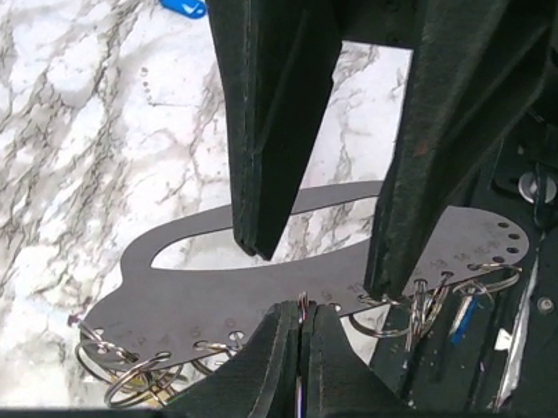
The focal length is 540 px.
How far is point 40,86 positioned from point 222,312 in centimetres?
41.4

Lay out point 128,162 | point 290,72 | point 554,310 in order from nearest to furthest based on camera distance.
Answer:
point 290,72, point 554,310, point 128,162

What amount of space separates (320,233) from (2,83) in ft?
1.025

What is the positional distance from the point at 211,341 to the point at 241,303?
1.5cm

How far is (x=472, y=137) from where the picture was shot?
5.31 inches

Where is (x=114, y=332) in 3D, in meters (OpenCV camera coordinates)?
(-0.046, 0.035, 0.155)

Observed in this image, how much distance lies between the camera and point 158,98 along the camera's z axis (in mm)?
487

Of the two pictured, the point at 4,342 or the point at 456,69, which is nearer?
the point at 456,69

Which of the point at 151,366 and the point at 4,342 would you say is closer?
the point at 151,366

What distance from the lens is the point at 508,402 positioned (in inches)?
13.79

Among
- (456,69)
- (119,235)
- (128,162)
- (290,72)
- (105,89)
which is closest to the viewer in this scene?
(456,69)

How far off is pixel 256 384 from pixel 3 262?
15.35 inches

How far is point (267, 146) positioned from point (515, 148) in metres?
0.360

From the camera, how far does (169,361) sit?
0.146 meters

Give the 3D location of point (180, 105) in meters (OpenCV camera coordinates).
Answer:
(-0.083, -0.088, 0.482)

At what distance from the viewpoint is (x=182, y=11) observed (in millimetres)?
530

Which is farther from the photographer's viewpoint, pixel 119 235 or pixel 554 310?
pixel 119 235

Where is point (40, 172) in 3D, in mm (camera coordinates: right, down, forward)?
(-191, -29, 459)

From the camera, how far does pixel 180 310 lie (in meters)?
0.160

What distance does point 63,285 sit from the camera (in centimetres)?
41.2

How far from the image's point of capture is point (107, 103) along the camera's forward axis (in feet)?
1.599

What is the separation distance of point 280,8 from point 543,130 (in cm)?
37.7

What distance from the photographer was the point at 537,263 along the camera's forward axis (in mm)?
395
